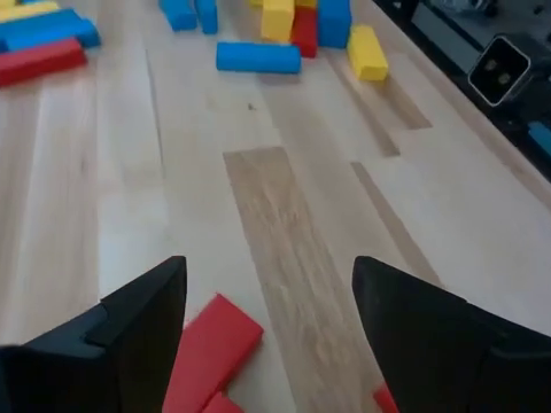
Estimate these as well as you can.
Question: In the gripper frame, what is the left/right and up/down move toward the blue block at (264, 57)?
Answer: right by 1.2 centimetres; up by 7.0 centimetres

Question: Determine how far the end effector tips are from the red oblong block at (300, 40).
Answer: 30.1 centimetres

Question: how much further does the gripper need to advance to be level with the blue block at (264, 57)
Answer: 25.7 centimetres

